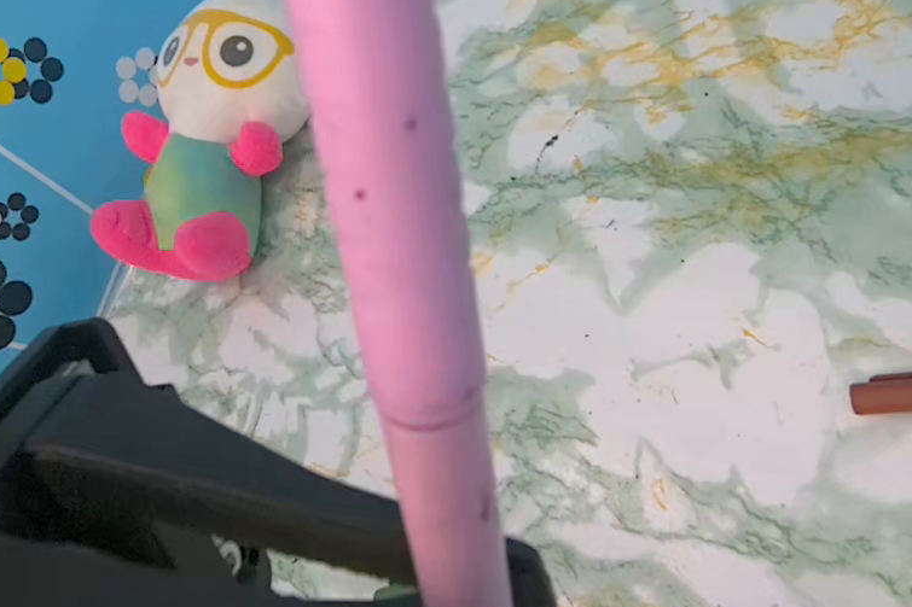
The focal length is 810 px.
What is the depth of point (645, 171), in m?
0.39
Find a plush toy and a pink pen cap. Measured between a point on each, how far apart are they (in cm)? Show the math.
Plush toy: at (201, 143), depth ≈ 51.4 cm
Pink pen cap: at (358, 56), depth ≈ 6.5 cm
Difference across the image ≈ 13.3 cm
Depth difference = 51.4 - 6.5 = 44.9 cm
Straight-line distance = √(difference across the image² + depth difference²) = √(13.3² + 44.9²) = 46.8 cm
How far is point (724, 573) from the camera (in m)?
0.31
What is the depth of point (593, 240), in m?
0.39
